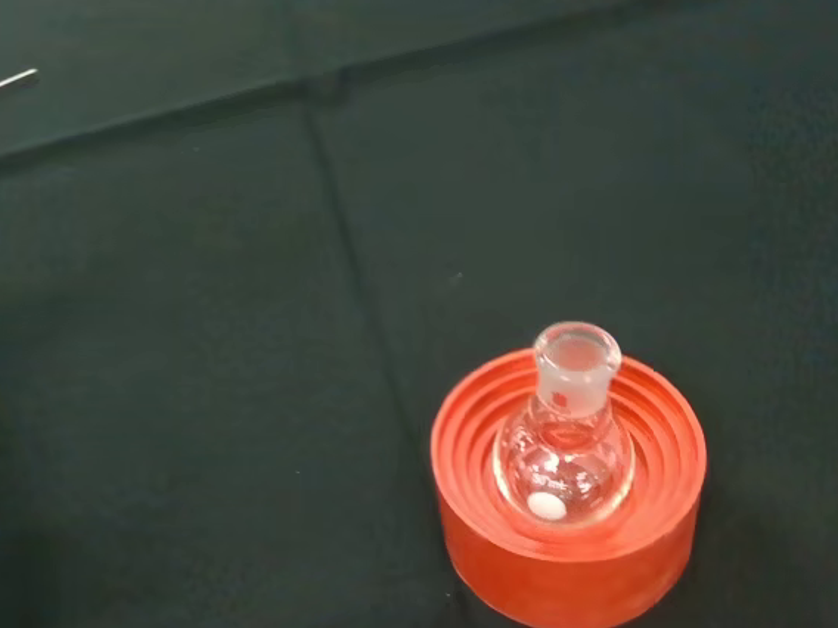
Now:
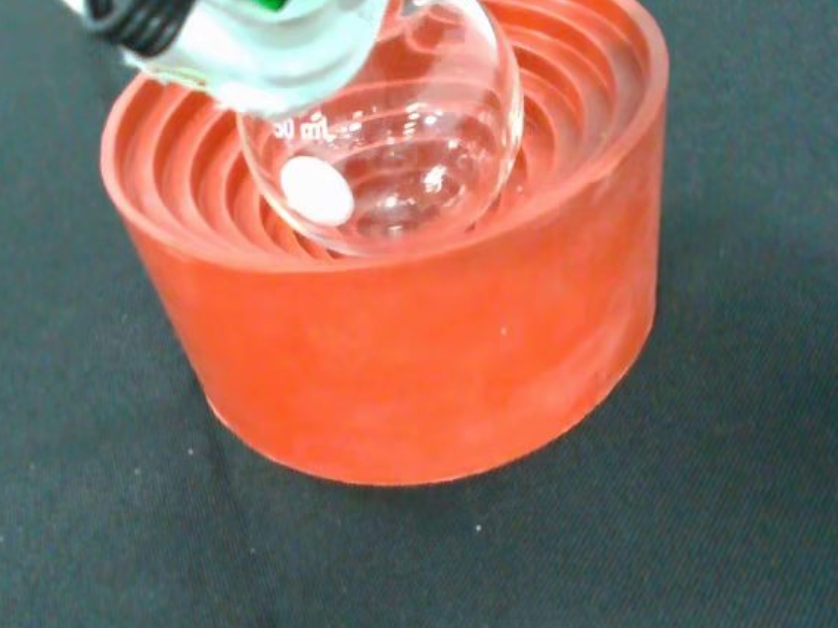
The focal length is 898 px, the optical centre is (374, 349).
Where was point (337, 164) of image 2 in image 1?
[545, 488]
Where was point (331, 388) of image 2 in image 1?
[533, 593]
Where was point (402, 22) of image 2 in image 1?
[583, 432]
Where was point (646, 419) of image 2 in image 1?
[679, 614]
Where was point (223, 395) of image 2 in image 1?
[472, 575]
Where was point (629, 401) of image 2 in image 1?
[671, 602]
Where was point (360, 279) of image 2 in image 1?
[559, 565]
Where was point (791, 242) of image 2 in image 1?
[769, 518]
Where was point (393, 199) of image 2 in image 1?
[569, 506]
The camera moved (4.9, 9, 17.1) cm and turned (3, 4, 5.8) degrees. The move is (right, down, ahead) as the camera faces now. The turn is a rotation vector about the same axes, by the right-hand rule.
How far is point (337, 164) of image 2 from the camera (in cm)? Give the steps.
Match in image 1: (545, 488)
Lens distortion: small
Without the rotation = (545, 488) rotated by (-3, -4, -5.8) degrees = (498, 520)
Shift in y = 520 − 164 = 356 px
Pixels from centre = 520 − 349 = 171 px
Depth = (focal length × move down − pixels from centre × move ahead) ÷ shift = (898 × 9 − 171 × 17.1) ÷ 356 = (8082 − 2924.1) ÷ 356 = 5157.9 ÷ 356 = 14.5 cm
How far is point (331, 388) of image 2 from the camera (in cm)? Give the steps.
Match in image 1: (533, 593)
Lens distortion: small
Without the rotation = (533, 593) rotated by (-3, -4, -5.8) degrees = (497, 627)
Shift in y = 627 − 388 = 239 px
Pixels from centre = 627 − 349 = 278 px
Depth = (focal length × move down − pixels from centre × move ahead) ÷ shift = (898 × 9 − 278 × 17.1) ÷ 239 = (8082 − 4753.8) ÷ 239 = 3328.2 ÷ 239 = 13.9 cm
